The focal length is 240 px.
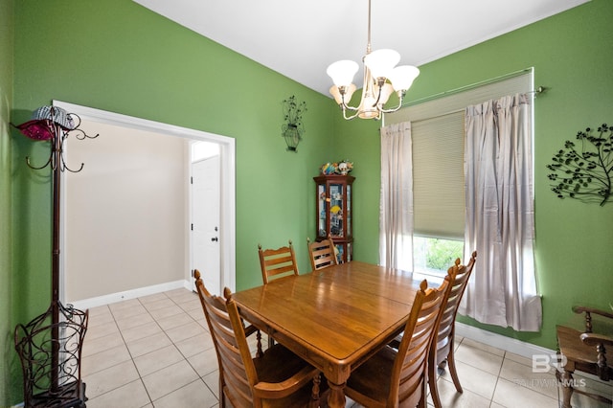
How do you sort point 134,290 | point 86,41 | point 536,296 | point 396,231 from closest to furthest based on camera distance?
point 86,41 → point 536,296 → point 396,231 → point 134,290

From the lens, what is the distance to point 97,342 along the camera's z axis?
2.48 m

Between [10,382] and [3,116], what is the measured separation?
167 centimetres

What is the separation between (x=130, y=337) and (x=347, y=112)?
13.0 feet

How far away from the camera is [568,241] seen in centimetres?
205

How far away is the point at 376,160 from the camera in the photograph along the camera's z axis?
10.8 ft

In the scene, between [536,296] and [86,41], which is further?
[536,296]

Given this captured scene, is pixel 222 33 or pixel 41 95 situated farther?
pixel 222 33

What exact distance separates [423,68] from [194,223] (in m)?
3.81

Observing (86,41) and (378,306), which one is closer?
(378,306)

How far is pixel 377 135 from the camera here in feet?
10.7

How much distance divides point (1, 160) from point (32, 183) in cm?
27

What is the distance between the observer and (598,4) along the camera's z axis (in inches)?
76.0

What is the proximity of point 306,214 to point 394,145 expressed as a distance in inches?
58.1

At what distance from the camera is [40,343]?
66.2 inches

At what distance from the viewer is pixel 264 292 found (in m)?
1.75

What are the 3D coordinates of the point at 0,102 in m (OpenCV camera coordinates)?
(-1.73, -0.58, 1.38)

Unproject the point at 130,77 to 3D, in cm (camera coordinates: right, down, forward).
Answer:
(-146, -105, 202)

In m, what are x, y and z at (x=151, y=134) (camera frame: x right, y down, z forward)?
(-2.46, -1.10, 3.86)

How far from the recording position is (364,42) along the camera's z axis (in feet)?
8.22

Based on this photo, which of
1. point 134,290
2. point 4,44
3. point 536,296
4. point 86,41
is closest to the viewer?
point 4,44

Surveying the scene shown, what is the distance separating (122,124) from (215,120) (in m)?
0.82

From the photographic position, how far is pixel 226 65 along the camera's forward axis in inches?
103
